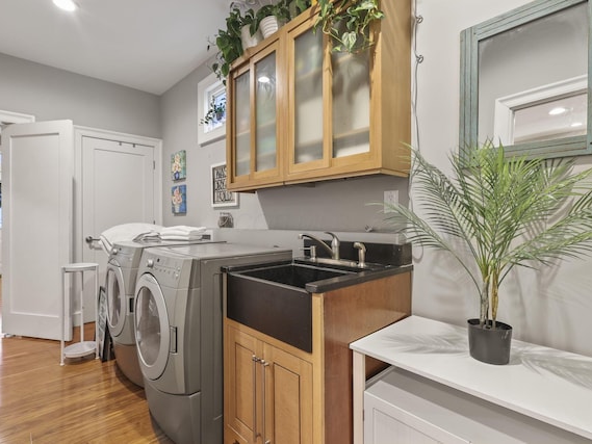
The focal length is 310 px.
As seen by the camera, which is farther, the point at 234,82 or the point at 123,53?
the point at 123,53

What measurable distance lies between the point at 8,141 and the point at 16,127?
165mm

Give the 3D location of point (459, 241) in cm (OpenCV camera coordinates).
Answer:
(72, 9, 140)

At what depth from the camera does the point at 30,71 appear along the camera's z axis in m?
3.04

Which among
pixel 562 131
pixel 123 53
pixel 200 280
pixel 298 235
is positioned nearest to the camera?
pixel 562 131

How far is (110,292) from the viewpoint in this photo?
2.20m

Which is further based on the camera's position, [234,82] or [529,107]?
[234,82]

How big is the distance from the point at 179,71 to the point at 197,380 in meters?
3.16

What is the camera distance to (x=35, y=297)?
295cm

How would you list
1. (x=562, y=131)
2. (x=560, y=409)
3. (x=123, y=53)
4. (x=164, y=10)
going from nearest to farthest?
1. (x=560, y=409)
2. (x=562, y=131)
3. (x=164, y=10)
4. (x=123, y=53)

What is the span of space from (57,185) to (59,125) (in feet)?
1.95

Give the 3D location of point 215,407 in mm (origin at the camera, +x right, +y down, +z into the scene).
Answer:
(-402, 924, 1517)

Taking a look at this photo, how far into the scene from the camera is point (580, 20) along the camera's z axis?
1.12 metres

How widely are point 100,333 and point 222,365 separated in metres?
1.65

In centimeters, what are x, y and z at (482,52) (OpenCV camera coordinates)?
(78, -71, 133)

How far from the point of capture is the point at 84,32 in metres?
2.60

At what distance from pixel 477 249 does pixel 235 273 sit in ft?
3.55

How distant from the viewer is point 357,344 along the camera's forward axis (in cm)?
116

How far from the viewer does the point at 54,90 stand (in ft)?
10.4

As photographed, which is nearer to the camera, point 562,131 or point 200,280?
point 562,131

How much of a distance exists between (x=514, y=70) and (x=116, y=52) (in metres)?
3.27

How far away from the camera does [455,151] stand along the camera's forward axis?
1.41 meters

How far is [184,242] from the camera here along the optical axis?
2433mm
